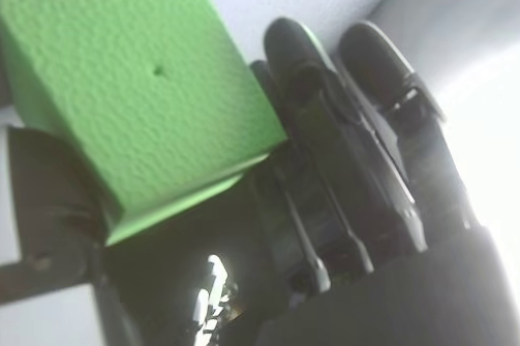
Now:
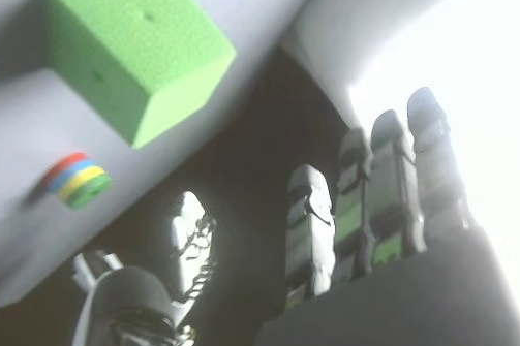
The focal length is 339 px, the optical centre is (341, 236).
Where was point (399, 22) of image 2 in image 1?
[481, 51]
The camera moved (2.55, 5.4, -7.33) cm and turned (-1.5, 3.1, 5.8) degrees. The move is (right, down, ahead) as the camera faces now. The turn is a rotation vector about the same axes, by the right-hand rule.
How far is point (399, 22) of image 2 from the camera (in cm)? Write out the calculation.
Same point in image 1: (481, 51)
Lens distortion: small
Without the rotation = (481, 51) rotated by (1.5, -3.1, -5.8) degrees = (442, 31)
Shift in x = 442 − 399 = 43 px
Pixels from centre = 442 − 341 = 101 px
Depth = (focal length × move right − pixels from centre × move ahead) / shift = (339 × 2.55 − 101 × (-7.33)) / 43 = (864.45 − (-740.33)) / 43 = 1604.78 / 43 = 37.3 cm
